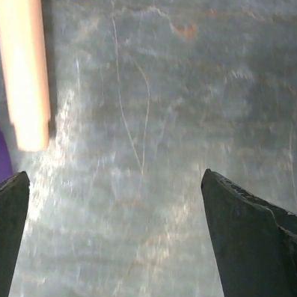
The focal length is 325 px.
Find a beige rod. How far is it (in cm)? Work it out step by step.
Location: (18, 49)
Opposite edges: (1, 56), (45, 51)
Size in pixels = sqrt((45 - 1)^2 + (56 - 51)^2) = 44 px
Actual size: about 3.1 cm
Distance = focal length * actual size / size in pixels = 325 * 3.1 / 44 = 22.9 cm
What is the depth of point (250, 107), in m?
0.26
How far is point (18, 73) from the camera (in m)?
0.23
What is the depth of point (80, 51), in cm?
25.6
